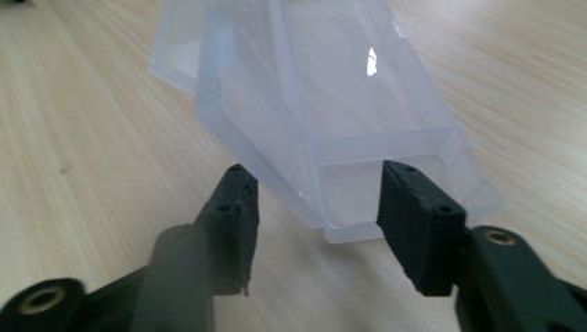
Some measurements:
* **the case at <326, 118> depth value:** 0.172m
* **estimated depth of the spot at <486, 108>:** 0.177m
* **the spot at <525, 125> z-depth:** 0.169m
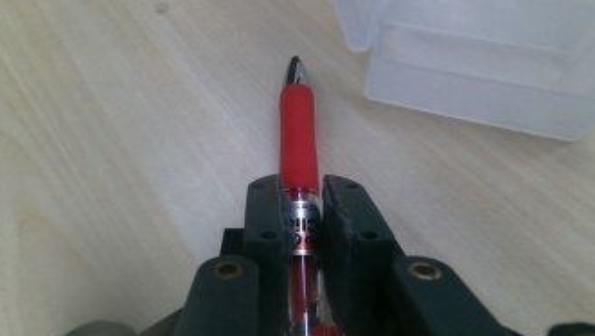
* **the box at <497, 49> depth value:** 0.156m
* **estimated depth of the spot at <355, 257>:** 0.075m
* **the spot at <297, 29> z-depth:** 0.160m
